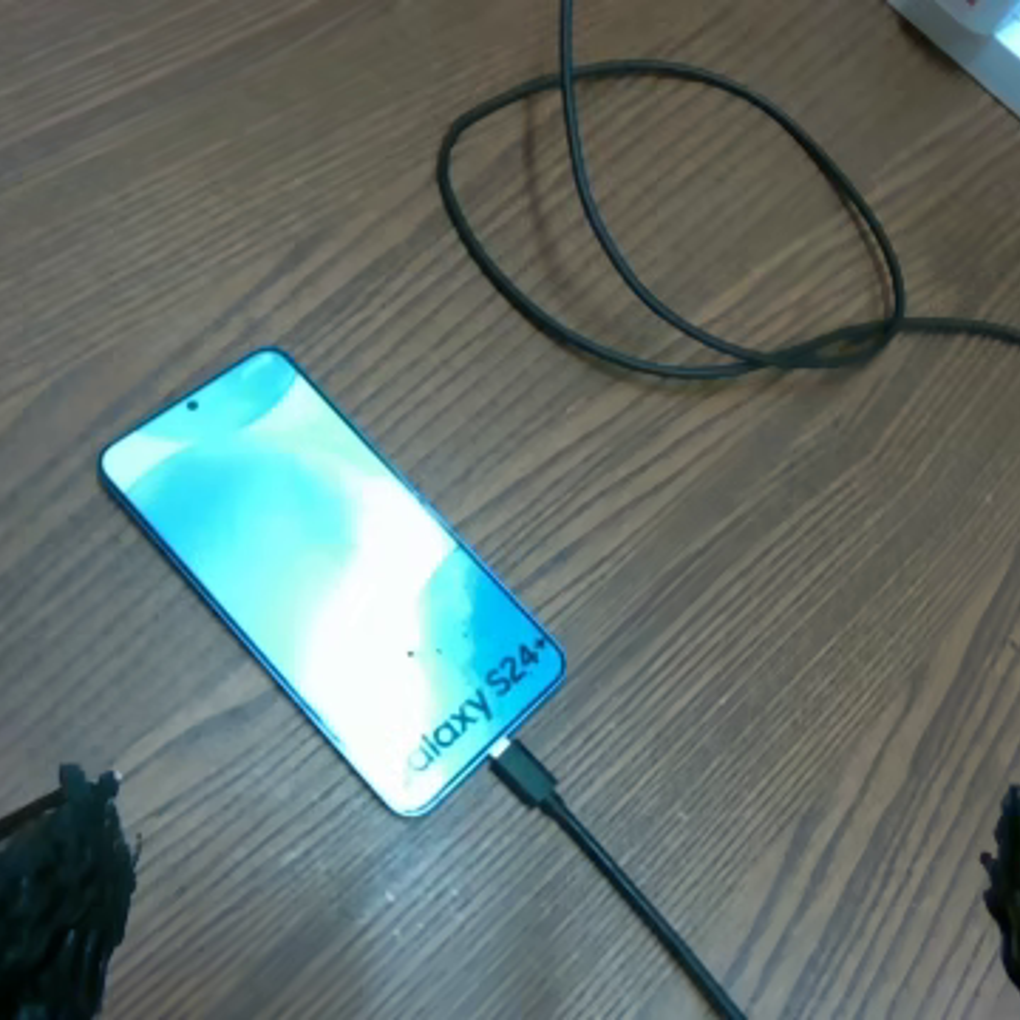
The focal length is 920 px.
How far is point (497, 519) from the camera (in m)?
0.333
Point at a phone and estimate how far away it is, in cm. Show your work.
Position in the image: (392, 636)
Edges: (176, 403), (491, 745)
Size in pixels = √((491 - 176)² + (745 - 403)²) = 465 px
Physical size ≈ 15.6 cm
Depth = focal length × physical size / size in pixels = 920 × 15.6 / 465 = 30.9 cm
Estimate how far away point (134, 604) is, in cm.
29.2
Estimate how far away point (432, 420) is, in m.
0.342
